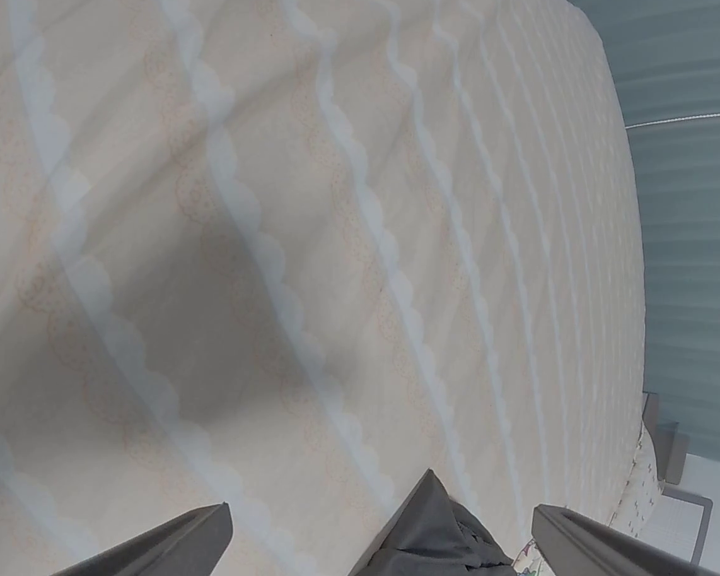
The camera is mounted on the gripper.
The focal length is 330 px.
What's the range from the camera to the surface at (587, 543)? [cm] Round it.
~5 cm
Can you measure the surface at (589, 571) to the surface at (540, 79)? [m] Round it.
~0.53 m
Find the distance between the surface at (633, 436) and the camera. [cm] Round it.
~95 cm
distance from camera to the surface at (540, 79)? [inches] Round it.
~15 in
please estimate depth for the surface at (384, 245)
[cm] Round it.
~21 cm
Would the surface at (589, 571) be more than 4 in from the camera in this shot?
no
